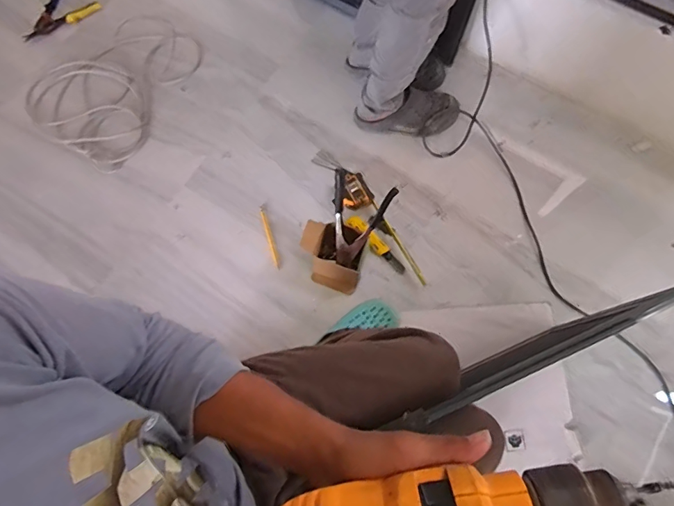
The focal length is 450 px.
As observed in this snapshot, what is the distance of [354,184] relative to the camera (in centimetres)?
116.1

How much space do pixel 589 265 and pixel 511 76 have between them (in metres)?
0.56

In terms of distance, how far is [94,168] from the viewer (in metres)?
1.25

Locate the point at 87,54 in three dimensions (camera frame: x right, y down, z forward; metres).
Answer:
(-0.766, -0.610, 1.380)

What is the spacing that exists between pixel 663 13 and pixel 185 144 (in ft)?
3.95

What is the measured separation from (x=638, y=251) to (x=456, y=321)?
0.53 m

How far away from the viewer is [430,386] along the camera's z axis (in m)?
0.58

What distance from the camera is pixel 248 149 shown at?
1.25 meters

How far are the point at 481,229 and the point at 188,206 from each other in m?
0.78

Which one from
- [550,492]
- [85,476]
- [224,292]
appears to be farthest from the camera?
[224,292]

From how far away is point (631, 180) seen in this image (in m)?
1.24

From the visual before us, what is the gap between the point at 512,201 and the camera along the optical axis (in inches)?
46.71

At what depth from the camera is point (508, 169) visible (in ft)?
3.96

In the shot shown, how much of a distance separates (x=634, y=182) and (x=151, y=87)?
140.4cm

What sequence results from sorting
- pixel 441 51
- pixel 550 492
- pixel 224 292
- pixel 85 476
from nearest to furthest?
1. pixel 85 476
2. pixel 550 492
3. pixel 224 292
4. pixel 441 51

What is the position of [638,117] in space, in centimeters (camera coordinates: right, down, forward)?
(77.7, -35.0, 115.6)

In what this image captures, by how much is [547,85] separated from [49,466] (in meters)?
1.35

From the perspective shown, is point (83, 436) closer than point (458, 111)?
Yes

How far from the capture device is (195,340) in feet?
1.30

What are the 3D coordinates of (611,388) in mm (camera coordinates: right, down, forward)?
(611, 303, 1000)

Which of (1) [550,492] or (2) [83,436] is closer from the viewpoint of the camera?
(2) [83,436]

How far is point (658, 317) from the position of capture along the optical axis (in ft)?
3.62

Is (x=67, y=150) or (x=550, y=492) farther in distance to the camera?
(x=67, y=150)
